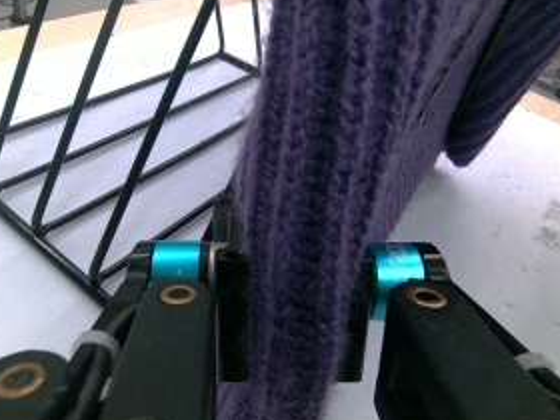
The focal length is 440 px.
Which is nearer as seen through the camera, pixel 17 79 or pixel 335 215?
pixel 335 215

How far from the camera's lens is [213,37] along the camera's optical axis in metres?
0.33

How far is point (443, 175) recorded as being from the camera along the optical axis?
259mm

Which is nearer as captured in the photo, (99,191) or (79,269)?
(79,269)

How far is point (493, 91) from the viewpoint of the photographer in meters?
0.21

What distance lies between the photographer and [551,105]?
42.0cm

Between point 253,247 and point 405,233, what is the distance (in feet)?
0.48

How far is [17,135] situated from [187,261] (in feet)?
0.51

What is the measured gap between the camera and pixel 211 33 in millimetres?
333

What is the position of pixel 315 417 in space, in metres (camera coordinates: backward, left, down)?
(-0.085, -0.006, 0.040)

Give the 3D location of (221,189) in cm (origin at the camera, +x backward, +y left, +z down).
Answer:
(-20.2, 2.8, -1.0)

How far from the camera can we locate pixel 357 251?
3.01 inches

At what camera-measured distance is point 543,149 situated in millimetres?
314

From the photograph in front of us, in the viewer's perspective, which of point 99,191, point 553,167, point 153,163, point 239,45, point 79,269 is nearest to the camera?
point 79,269

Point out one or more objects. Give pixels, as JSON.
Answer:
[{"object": "wire rack", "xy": [81, 157]}]

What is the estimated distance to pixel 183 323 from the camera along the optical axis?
6.5 centimetres

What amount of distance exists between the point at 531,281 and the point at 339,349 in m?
0.16

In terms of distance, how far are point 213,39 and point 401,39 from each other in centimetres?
29.2
